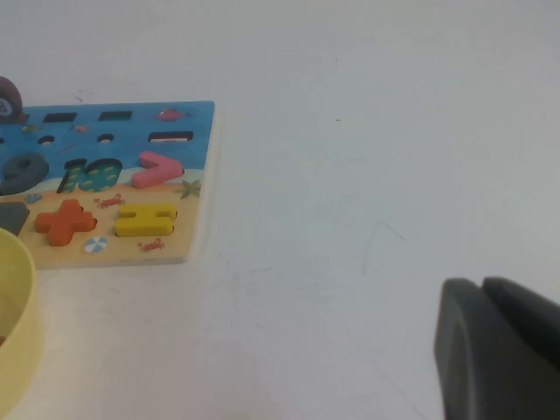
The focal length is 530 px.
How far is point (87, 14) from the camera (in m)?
0.61
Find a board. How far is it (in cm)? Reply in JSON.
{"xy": [103, 179], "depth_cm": 36.7}
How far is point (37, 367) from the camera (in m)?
0.26
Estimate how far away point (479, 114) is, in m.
0.41
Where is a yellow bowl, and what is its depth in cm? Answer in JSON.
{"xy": [20, 325], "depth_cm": 22.3}
